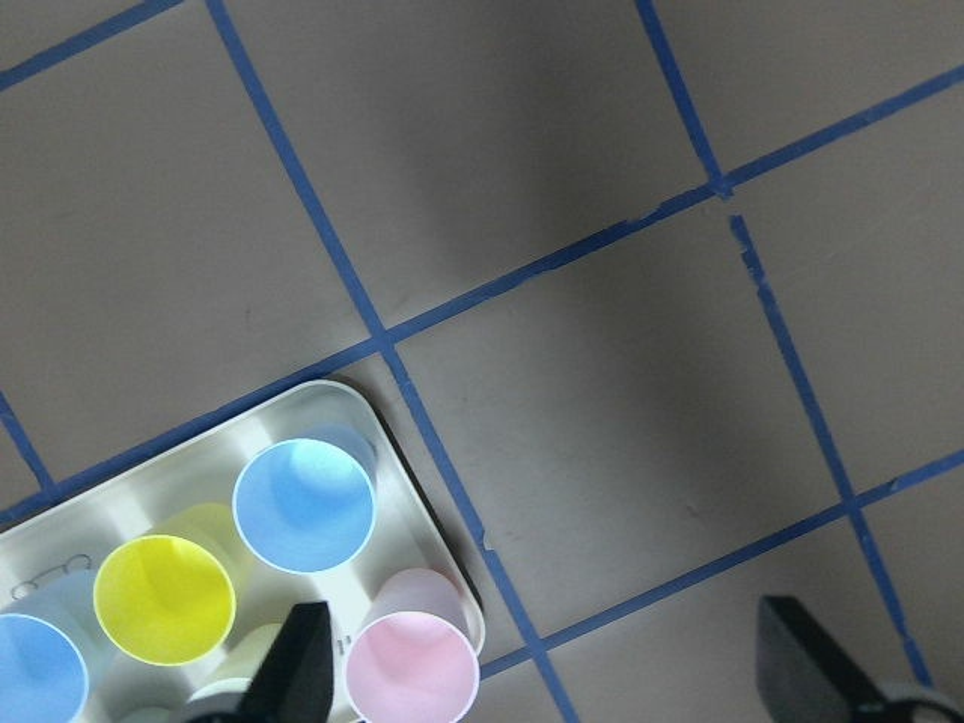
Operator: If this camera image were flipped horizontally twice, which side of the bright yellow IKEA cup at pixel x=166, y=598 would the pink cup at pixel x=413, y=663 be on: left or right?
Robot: Right.
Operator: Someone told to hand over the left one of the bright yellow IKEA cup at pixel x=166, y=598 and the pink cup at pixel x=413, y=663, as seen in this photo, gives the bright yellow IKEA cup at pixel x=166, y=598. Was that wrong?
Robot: No.
